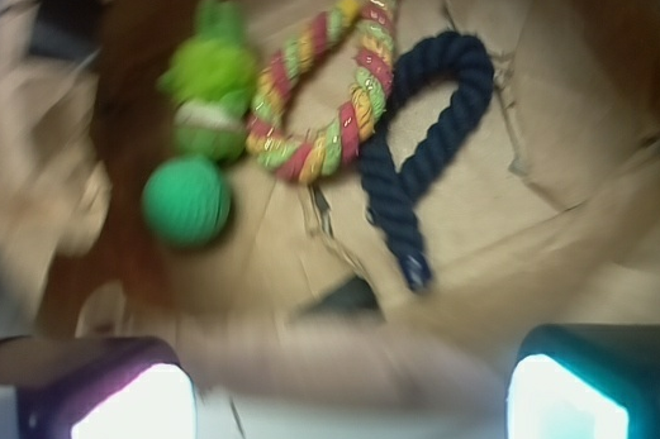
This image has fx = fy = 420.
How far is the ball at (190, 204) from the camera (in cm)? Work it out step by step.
Real size ~ 4.1 cm
Edges: (156, 170), (219, 232)
Size in pixels = sqrt((219 - 156)**2 + (232 - 170)**2) = 88 px
Depth = focal length * real size / size in pixels = 420 * 4.1 / 88 = 19.6 cm
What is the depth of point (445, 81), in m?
0.205
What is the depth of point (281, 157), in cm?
19.9
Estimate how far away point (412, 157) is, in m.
0.203
